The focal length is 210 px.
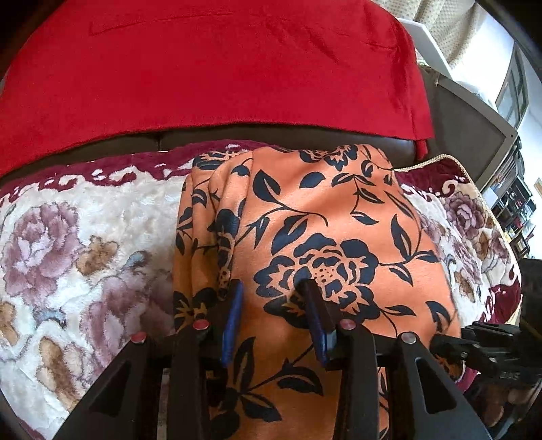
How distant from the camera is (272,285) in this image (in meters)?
0.114

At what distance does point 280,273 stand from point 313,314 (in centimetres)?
3.8

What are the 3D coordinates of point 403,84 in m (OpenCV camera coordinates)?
(0.387, -0.422, 0.386)

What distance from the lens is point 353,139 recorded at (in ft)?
1.364

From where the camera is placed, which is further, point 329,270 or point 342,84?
point 342,84

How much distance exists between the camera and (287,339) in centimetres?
9.6

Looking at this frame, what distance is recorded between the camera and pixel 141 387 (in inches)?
1.70

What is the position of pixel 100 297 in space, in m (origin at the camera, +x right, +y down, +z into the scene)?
(-0.151, 0.060, 0.135)

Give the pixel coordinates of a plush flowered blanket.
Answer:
(68,244)

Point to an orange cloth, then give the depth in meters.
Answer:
[315,217], 0.145 meters

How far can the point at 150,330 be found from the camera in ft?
0.437

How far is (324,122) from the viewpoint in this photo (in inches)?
15.10

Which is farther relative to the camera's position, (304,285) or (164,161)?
(164,161)

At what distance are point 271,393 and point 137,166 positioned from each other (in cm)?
30.6

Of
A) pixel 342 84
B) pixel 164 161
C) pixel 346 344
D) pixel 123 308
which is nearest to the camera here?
pixel 346 344

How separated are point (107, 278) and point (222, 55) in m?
0.405

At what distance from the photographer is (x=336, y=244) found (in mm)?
136

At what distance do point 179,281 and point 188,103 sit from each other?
32.6 centimetres

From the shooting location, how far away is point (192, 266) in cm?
12.6

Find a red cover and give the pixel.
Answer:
[203,68]
